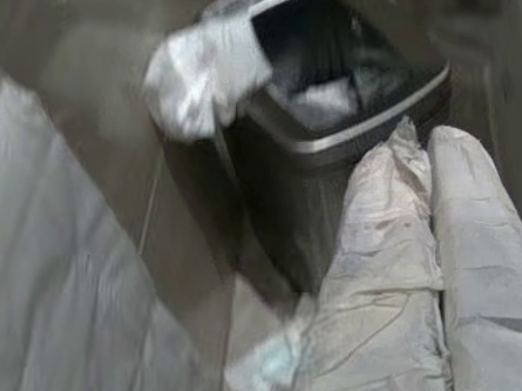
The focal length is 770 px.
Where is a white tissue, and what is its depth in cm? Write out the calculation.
Location: (210, 67)
Endpoints: (148, 104), (263, 53)
Apparent size = sqrt((263 - 148)^2 + (104 - 53)^2) = 126 px
Physical size ≈ 10.4 cm
Distance = focal length * physical size / apparent size = 770 * 10.4 / 126 = 63.6 cm
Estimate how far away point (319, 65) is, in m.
0.83
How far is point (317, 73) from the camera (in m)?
0.83
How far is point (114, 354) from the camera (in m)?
0.30
